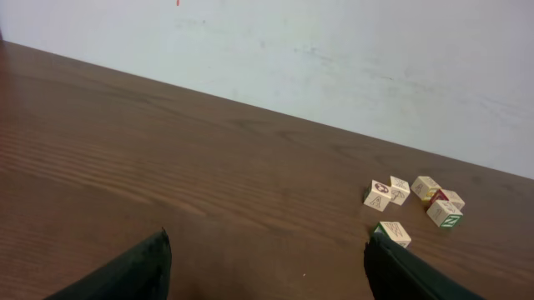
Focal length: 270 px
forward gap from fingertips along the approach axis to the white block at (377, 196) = 255 mm
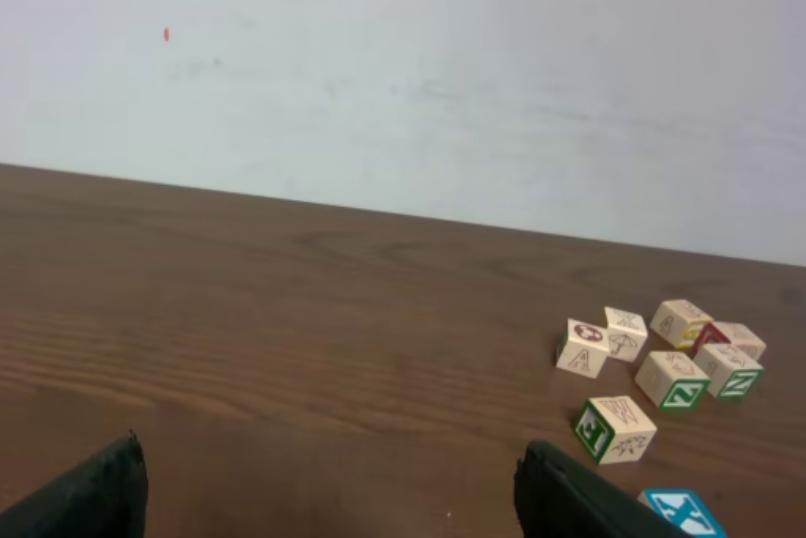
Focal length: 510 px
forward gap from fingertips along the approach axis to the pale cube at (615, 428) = 166 mm
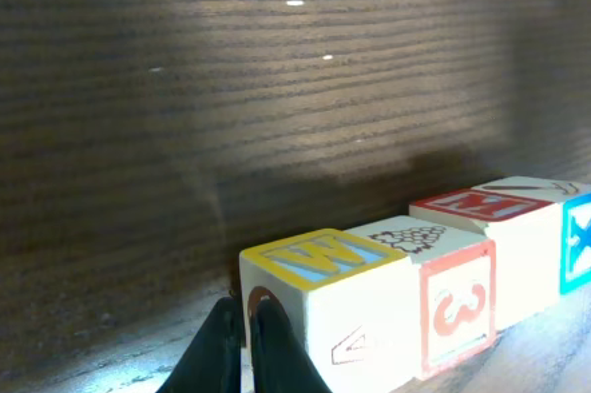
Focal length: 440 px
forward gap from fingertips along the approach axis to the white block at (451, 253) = 14 mm
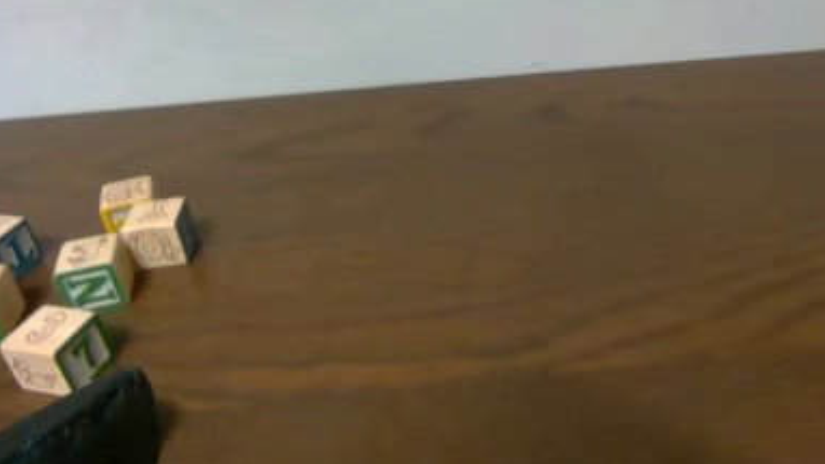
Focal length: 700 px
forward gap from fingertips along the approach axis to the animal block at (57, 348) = 177 mm
